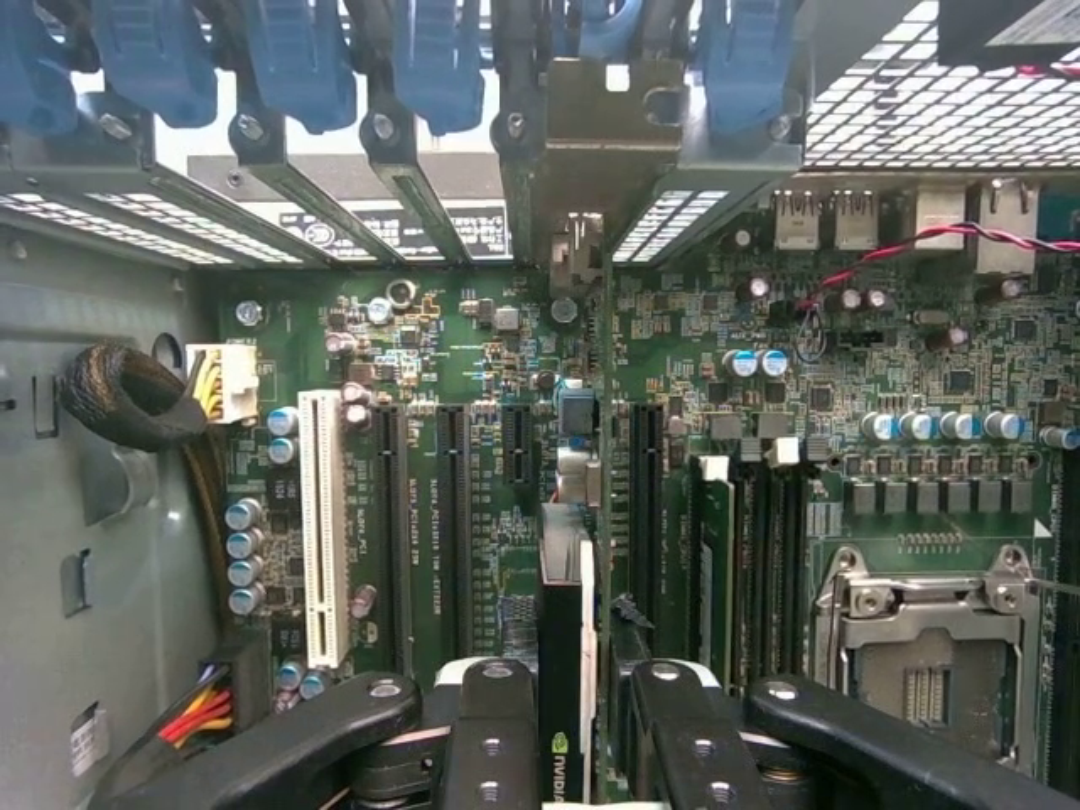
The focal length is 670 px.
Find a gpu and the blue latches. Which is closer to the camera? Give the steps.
Gpu: at (559, 657), depth ≈ 12.3 cm
Blue latches: at (287, 59), depth ≈ 8.7 cm
Depths: 8.7 < 12.3
Answer: blue latches
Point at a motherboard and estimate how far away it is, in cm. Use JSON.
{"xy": [456, 338], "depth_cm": 21.3}
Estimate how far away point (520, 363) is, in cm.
21.4
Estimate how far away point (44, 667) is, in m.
0.147
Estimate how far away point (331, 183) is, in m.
0.119
